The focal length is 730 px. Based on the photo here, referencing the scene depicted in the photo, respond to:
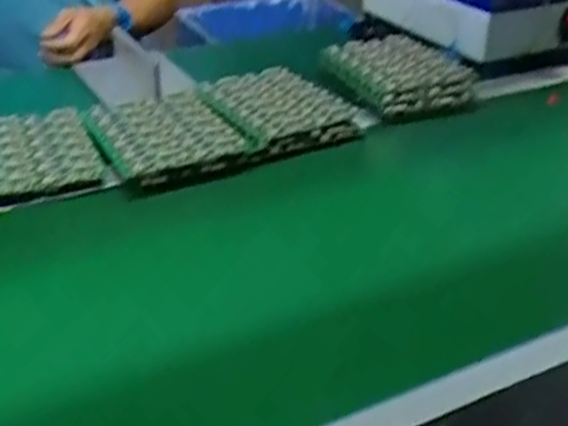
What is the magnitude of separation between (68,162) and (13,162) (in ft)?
0.21

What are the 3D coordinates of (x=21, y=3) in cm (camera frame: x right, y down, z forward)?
(-46.2, -37.0, 127.7)

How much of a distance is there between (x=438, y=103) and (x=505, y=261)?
0.55 meters

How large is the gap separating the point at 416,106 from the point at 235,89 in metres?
0.25

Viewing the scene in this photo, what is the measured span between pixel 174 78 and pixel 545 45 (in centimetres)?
58.9

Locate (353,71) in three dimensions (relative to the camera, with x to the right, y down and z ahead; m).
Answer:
(0.101, -0.207, 1.076)

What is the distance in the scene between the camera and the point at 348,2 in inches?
76.98

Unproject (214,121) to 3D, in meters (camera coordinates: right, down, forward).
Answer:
(-0.087, -0.114, 0.916)

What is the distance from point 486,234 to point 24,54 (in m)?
1.02

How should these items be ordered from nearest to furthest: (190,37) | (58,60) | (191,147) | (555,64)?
(191,147) → (58,60) → (555,64) → (190,37)

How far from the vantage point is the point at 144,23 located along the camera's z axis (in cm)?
141.8

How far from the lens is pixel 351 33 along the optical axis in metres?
1.27

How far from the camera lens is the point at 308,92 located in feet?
3.22

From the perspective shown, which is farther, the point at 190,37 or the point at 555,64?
the point at 190,37

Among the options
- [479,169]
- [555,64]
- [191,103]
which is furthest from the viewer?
[479,169]

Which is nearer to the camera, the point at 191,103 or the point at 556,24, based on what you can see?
the point at 191,103

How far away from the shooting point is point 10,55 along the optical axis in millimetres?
1321

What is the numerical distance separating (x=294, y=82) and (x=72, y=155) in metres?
0.33

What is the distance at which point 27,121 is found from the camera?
2.959ft

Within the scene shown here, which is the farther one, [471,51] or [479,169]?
[479,169]

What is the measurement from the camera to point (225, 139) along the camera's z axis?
857mm

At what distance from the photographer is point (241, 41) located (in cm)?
179.0

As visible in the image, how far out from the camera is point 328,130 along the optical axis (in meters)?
0.92
